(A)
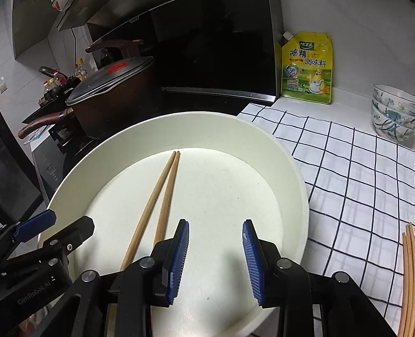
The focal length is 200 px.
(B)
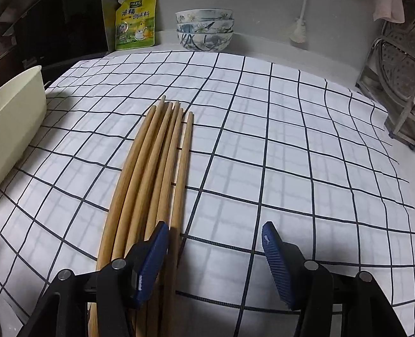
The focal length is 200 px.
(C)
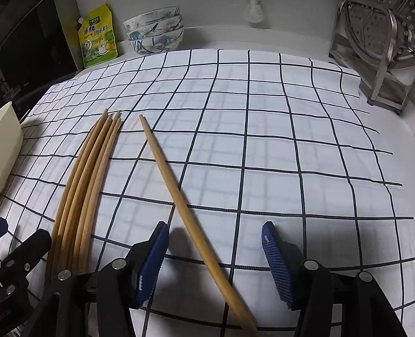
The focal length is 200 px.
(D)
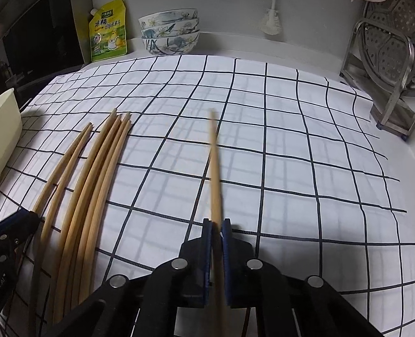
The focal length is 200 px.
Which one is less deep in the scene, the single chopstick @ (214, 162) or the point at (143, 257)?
point at (143, 257)
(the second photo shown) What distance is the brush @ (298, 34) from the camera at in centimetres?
33.1
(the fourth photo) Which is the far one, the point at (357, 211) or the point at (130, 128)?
point at (130, 128)
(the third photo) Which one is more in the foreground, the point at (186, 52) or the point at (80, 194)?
point at (80, 194)
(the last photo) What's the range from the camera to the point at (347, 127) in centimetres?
20.0
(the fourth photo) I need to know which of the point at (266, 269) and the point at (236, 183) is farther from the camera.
point at (236, 183)
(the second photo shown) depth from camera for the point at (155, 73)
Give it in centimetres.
29.4
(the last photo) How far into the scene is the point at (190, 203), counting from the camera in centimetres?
14.0
